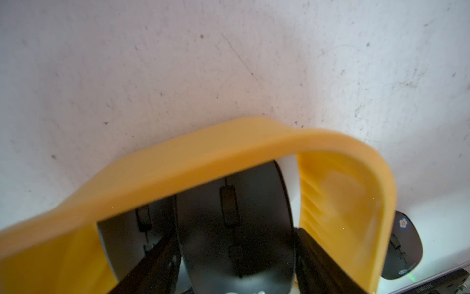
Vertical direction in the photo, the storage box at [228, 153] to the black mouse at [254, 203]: down.
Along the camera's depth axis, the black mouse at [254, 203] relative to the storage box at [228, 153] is farther.
